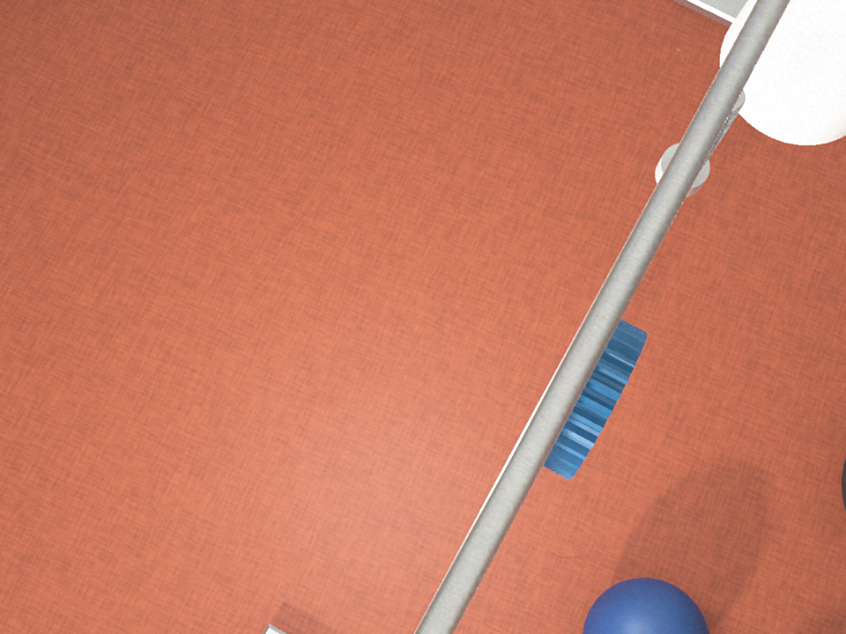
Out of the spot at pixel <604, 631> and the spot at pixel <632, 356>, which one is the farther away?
spot at pixel <604, 631>
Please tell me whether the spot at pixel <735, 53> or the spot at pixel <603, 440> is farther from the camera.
spot at pixel <603, 440>
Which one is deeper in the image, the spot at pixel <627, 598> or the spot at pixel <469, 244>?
spot at pixel <469, 244>
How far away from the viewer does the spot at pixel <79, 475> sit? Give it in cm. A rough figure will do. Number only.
71
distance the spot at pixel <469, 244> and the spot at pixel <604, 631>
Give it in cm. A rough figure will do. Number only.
27
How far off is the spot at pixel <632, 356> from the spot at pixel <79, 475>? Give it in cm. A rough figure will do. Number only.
49
